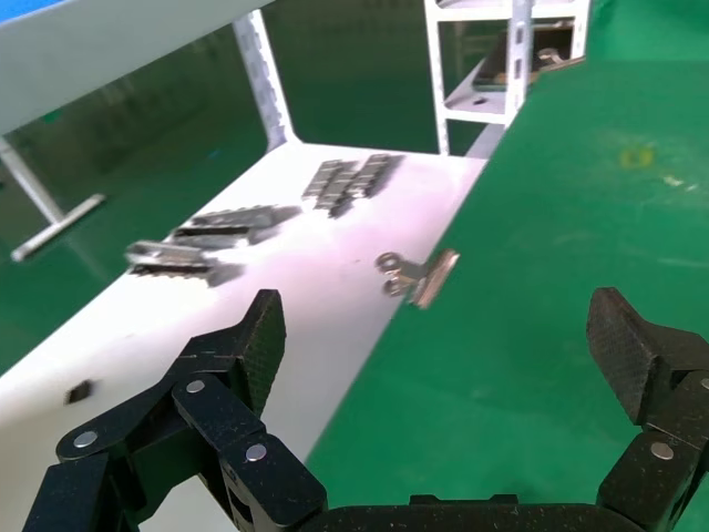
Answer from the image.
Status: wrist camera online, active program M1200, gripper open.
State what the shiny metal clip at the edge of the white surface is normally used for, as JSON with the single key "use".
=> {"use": "holding sheets of paper together"}
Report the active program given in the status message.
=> The active program is M1200.
Measure the straight-line distance from the strips at (218, 227) to the clip at (418, 275). Tell me briefly.
=> Around 35.1 cm.
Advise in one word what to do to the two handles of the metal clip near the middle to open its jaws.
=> Squeeze
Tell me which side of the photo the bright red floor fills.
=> The floor isn't red but green, and it fills much of the right side.
Are the camera and the clip at (418, 275) more than 26 cm apart?
=> yep
